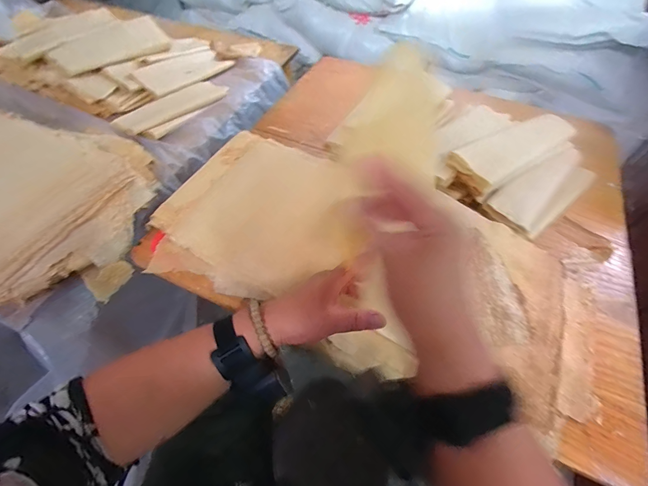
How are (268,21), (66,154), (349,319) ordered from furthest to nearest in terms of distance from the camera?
(268,21) → (66,154) → (349,319)

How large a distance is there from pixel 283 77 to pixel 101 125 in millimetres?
511

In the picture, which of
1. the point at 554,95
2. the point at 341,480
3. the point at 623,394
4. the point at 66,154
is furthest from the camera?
the point at 554,95

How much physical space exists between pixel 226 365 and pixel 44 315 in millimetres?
388

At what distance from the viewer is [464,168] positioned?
0.562 meters

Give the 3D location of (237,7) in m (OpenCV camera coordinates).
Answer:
(-0.391, -1.070, 1.440)

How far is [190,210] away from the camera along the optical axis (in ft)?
1.864

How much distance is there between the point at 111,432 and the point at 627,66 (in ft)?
5.084

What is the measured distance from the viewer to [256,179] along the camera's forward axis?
0.583 meters

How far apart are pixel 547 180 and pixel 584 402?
1.293ft

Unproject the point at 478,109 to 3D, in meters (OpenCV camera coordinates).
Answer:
(0.345, -0.297, 0.691)

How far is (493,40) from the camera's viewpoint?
44.71 inches

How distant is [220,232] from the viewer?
53.6 centimetres

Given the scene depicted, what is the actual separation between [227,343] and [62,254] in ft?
1.204

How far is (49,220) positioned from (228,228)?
10.88 inches

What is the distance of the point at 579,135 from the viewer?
75.9 centimetres

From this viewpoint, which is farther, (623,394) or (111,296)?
(111,296)

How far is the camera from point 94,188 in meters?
0.551

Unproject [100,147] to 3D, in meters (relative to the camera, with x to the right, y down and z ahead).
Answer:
(-0.431, -0.183, 0.616)

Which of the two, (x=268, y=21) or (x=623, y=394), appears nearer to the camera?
(x=623, y=394)

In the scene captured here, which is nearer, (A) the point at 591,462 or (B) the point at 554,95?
(A) the point at 591,462

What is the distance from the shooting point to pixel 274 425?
0.851 m

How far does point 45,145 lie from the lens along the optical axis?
23.16 inches
